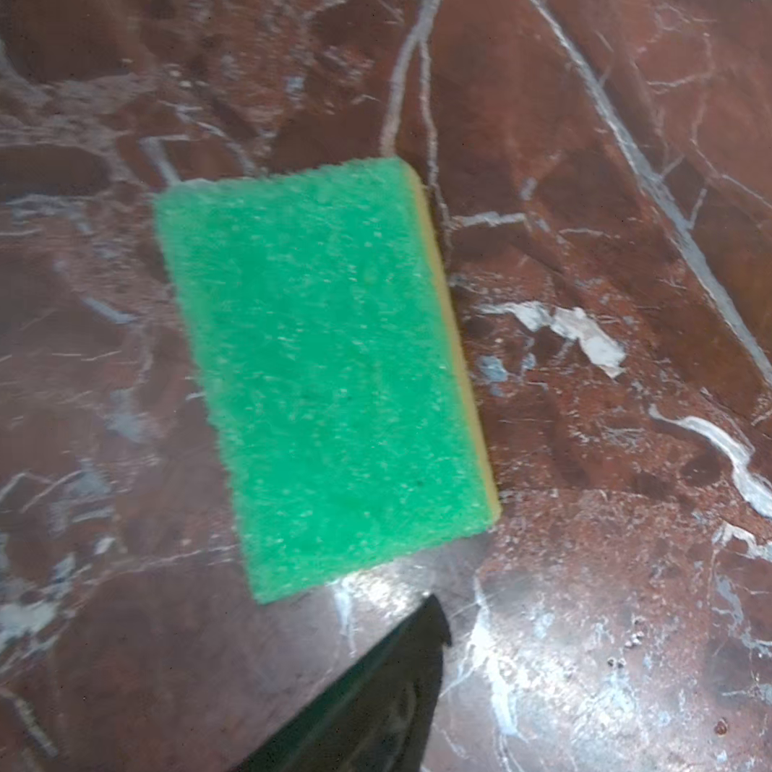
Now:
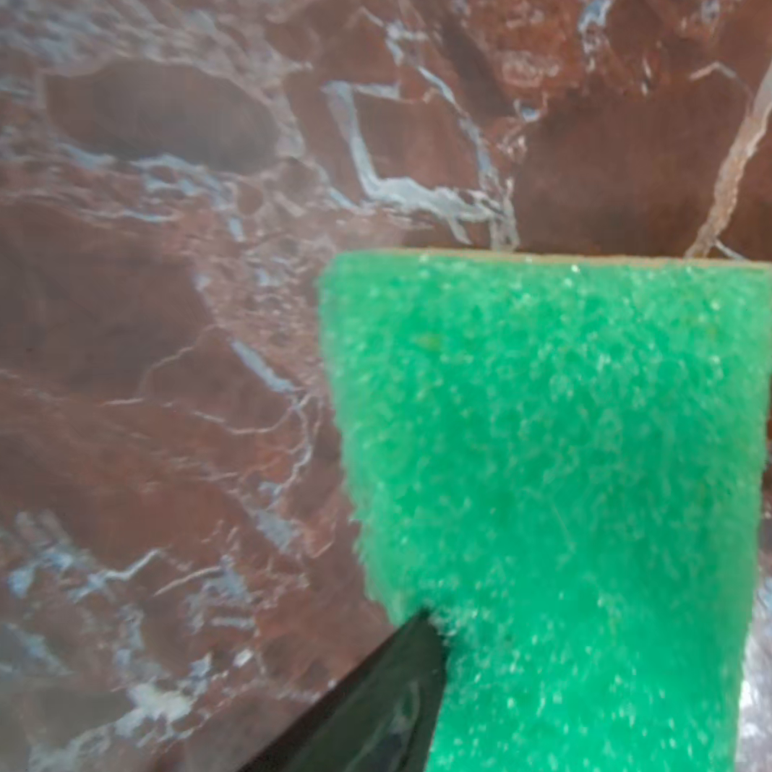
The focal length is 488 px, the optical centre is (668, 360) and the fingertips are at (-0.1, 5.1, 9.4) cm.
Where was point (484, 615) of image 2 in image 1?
[287, 380]
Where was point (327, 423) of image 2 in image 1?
[161, 334]
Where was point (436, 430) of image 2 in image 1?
[236, 270]
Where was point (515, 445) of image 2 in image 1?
[285, 268]
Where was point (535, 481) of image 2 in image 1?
[301, 285]
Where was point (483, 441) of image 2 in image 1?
[266, 270]
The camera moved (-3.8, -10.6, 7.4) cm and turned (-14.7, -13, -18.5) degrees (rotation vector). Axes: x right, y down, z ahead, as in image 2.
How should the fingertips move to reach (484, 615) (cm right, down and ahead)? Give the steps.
In image 1: (287, 380)
Lens distortion: small
Without the rotation = (287, 380) rotated by (14.7, 13, 18.5) degrees = (457, 164)
Disparity in y = 164 - 615 = -451 px
Pixels from centre = 164 - 360 = -196 px
Depth = (focal length × move down - pixels from centre × move ahead) / disparity = (488 × (-10.6) - (-196) × 7.4) / (-451) = (-5172.8 - (-1450.4)) / (-451) = -3722.4 / (-451) = 8.3 cm
Right of the camera ≈ -3.1 cm
Down from the camera ≈ 4.0 cm
Offset = (right, down, depth) - fingertips = (-3.1, 4.0, 8.3) - (-0.1, 5.1, 9.4) = (-3.0, -1.1, -1.1) cm
Would the fingertips close on that exact spot? maybe
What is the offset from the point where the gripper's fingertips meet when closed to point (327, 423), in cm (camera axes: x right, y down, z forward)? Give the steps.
In image 1: (161, 334)
Lens distortion: small
Without the rotation = (161, 334) rotated by (14.7, 13, 18.5) degrees = (367, 91)
Disparity in y = 91 - 423 = -332 px
Pixels from centre = 91 - 360 = -269 px
Depth = (focal length × move down - pixels from centre × move ahead) / disparity = (488 × (-10.6) - (-269) × 7.4) / (-332) = (-5172.8 - (-1990.6)) / (-332) = -3182.2 / (-332) = 9.6 cm
Right of the camera = (x - centre x) × depth / focal length = (327 - 668) × 9.6 / 488 = -6.7 cm
Down from the camera = (y - centre y) × depth / focal length = (423 - 360) × 9.6 / 488 = 1.2 cm
Offset = (right, down, depth) - fingertips = (-6.7, 1.2, 9.6) - (-0.1, 5.1, 9.4) = (-6.6, -3.9, 0.2) cm
Would the fingertips close on that exact spot? no
